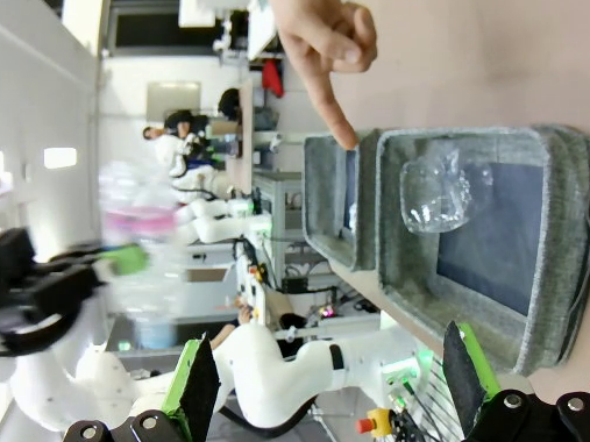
The range from the camera to point (30, 172) is 318 centimetres.
The range from the camera to point (7, 50) is 249 centimetres.
The range from the camera to point (283, 6) is 33 centimetres.
